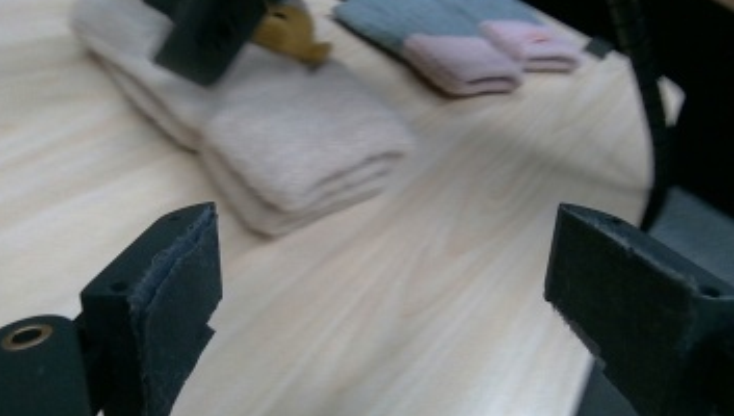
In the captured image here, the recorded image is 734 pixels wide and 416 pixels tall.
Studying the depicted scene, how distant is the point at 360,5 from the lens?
326 millimetres

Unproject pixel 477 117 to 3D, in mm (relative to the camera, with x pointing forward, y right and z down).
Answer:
(285, 69, -57)

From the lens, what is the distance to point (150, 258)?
2.78 inches

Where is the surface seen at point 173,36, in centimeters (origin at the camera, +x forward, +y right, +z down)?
(14.4, -6.4, -5.6)

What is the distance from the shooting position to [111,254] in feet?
0.51

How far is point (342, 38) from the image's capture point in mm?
304

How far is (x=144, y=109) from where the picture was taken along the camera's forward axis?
7.84 inches

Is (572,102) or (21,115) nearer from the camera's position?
(21,115)

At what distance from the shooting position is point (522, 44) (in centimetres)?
33.9

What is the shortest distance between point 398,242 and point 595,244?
4.57 inches

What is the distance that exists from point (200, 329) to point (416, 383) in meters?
0.10

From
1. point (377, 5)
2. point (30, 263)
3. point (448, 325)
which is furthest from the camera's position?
point (377, 5)

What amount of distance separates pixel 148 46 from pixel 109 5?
37mm

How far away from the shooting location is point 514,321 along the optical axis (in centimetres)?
18.8

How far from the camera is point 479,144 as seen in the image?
26.6 cm

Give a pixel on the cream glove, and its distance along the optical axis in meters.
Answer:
[300,148], 0.178 meters

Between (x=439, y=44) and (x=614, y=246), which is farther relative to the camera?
(x=439, y=44)

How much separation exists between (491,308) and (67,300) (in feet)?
0.51
